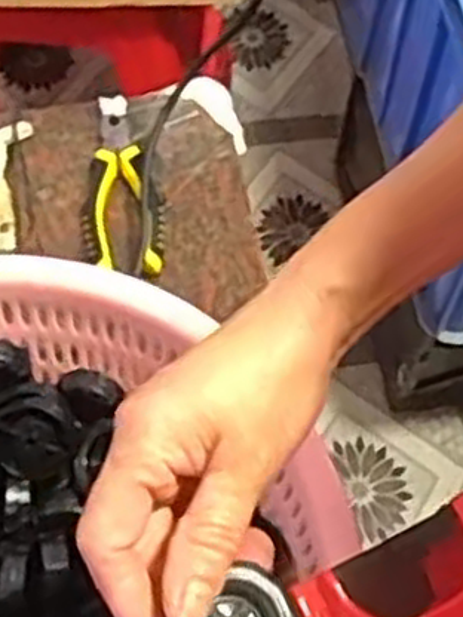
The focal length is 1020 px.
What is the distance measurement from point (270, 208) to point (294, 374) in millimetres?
1216

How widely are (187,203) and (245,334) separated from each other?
0.416 metres

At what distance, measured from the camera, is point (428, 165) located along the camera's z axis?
39.7 centimetres

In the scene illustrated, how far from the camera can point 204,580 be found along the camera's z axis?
351mm

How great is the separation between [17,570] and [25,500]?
39 mm

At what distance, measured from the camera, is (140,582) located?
0.357 m

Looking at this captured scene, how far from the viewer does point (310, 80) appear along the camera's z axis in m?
1.695

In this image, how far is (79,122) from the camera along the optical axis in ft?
2.691

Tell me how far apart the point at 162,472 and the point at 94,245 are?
16.83 inches

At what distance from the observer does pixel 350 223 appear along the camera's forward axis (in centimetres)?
39.1

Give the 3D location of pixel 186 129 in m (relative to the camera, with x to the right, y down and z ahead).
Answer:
(-0.036, -0.144, 0.814)

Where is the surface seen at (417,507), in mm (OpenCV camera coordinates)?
(240, 254, 1320)

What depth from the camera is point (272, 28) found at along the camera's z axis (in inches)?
67.97

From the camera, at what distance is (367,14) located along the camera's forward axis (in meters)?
1.208

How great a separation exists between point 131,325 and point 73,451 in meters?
0.083

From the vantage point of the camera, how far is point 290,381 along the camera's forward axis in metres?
0.363

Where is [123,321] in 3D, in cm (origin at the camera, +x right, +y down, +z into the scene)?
(-6.1, 0.6, 59.5)
